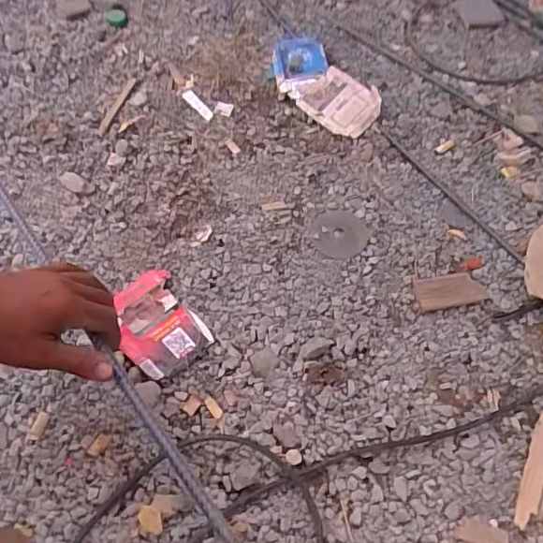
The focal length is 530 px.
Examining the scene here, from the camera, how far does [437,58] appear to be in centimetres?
81.1

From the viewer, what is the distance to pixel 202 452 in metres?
0.50

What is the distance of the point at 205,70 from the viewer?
0.74 meters

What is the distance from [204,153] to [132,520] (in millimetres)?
426

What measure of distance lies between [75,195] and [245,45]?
0.35 meters

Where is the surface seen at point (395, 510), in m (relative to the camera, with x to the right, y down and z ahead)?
(0.112, 0.215, 0.478)

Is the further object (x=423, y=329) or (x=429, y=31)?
(x=429, y=31)

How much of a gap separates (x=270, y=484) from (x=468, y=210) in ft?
1.31

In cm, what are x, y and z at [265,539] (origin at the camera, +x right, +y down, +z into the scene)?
(-0.5, 23.2, 46.0)

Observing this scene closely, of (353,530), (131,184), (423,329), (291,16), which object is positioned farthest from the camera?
(291,16)

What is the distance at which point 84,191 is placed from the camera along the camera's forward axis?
62.6 cm

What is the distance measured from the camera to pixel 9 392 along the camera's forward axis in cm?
51.5

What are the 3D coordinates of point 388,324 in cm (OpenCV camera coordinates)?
(12.7, 5.7, 57.2)

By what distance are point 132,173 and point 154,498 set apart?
1.229 ft

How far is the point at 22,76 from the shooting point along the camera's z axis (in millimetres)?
675

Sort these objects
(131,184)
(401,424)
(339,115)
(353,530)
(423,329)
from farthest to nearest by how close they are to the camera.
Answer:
(339,115), (131,184), (423,329), (401,424), (353,530)

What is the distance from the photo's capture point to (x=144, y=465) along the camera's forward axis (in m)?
0.49

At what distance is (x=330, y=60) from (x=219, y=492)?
619 mm

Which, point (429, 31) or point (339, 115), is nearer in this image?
point (339, 115)

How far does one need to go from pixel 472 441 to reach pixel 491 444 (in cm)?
1.8

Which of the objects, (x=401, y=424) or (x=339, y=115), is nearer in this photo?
(x=401, y=424)

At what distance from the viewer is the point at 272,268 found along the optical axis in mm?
599

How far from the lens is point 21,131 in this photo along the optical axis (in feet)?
2.17
